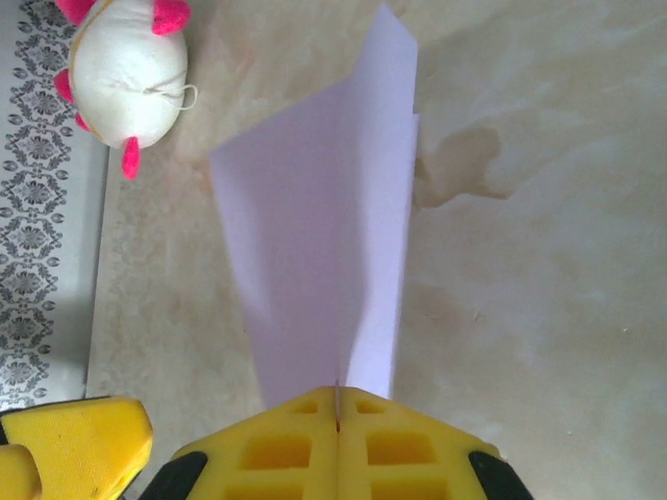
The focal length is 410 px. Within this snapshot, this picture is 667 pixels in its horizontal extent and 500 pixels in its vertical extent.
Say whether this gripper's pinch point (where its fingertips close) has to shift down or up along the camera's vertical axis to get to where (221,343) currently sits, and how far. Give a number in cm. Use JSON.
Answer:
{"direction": "down", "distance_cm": 2.3}

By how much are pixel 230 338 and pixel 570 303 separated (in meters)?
0.200

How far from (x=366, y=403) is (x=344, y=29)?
0.183 m

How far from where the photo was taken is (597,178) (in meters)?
0.114

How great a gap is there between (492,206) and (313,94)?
0.123 meters

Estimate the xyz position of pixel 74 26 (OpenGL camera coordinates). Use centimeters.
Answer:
(-35.5, 31.2, -55.5)

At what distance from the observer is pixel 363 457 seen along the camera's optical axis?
2.48 inches

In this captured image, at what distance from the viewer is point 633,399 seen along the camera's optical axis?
0.342ft

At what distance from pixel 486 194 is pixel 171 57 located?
0.278 m

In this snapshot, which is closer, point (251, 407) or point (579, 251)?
point (579, 251)

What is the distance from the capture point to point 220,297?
0.275 metres

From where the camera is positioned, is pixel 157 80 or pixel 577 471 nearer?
pixel 577 471

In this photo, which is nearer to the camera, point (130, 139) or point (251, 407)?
point (251, 407)

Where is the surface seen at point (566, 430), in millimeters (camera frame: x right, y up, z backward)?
(66, -50, -115)

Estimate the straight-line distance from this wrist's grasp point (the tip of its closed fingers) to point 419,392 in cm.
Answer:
6.9

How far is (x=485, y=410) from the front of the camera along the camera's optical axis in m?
0.133

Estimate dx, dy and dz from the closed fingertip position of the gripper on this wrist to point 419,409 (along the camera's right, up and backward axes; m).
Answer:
(0.031, -0.023, -0.059)

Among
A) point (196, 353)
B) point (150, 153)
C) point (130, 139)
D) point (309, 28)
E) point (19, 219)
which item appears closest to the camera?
point (309, 28)

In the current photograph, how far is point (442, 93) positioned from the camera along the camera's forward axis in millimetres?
155

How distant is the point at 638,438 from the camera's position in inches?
4.05

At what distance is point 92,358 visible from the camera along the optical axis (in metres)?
0.521

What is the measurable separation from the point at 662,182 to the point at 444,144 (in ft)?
0.226

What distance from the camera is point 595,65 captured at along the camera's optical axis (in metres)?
0.116

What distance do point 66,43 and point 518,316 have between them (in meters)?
0.670

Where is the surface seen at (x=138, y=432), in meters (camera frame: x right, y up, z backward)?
(-0.074, -0.067, -0.153)

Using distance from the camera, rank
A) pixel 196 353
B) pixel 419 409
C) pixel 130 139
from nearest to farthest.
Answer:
pixel 419 409 → pixel 196 353 → pixel 130 139

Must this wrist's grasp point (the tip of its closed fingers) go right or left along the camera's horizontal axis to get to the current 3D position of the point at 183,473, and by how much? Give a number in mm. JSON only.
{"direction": "left", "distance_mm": 22}
